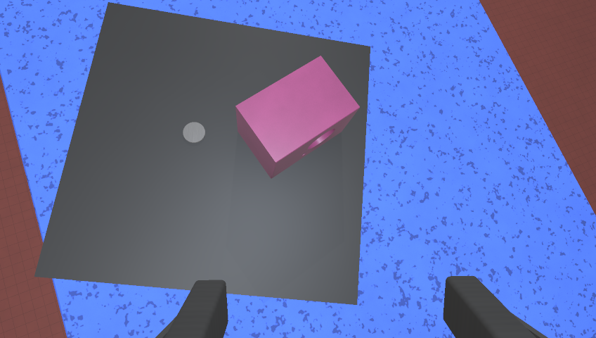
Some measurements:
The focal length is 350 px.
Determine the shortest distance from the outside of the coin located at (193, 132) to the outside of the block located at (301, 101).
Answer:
Around 3.3 cm
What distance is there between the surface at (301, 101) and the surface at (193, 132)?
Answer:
Around 12.2 cm
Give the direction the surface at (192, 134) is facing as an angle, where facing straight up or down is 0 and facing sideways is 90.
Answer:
Around 0 deg
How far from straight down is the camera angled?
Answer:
Around 16 deg
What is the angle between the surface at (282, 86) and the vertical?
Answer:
Around 90 deg
